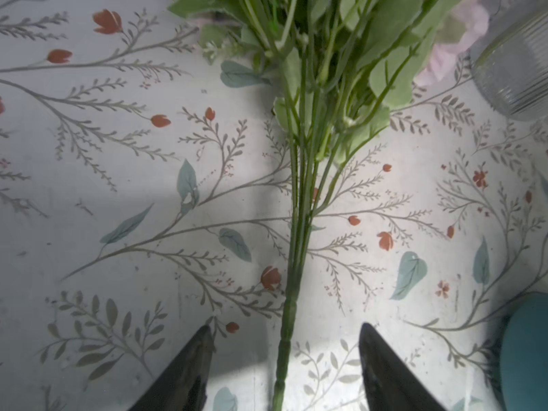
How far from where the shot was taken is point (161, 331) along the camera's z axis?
0.379 feet

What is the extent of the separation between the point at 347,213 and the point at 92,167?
143mm

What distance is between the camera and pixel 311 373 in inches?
4.86

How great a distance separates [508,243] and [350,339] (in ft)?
0.46

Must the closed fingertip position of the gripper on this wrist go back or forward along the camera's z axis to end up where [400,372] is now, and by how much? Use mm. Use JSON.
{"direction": "back", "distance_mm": 28}

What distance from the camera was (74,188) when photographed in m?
0.12

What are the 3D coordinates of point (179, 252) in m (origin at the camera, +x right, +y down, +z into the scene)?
(-0.049, 0.023, 0.123)

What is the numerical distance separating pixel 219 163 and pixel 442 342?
17.1 centimetres

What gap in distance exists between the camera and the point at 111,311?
0.11 meters

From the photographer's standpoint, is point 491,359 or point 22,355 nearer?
point 22,355

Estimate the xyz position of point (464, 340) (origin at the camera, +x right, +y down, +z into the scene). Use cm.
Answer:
(12.3, 8.1, 14.2)

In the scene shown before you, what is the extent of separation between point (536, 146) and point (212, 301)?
276 mm

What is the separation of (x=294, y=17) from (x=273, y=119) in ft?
0.17

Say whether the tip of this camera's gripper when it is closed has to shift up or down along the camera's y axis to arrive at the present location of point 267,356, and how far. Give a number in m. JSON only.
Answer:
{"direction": "down", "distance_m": 0.024}

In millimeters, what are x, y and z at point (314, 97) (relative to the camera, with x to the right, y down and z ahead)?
(19, -47, 107)

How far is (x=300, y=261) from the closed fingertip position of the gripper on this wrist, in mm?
34

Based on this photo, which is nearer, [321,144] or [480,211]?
[321,144]

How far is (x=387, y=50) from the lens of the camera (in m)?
0.10

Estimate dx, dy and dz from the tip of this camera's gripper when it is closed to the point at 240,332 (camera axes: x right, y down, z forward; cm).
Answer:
(-2.2, 1.2, 2.6)

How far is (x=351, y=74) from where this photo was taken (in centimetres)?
10.3

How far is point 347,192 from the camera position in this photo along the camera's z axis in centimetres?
14.6

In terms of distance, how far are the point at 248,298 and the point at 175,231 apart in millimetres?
52

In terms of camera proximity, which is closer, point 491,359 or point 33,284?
point 33,284

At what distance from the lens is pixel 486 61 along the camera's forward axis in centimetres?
17.4

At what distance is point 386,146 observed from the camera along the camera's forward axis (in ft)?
0.52
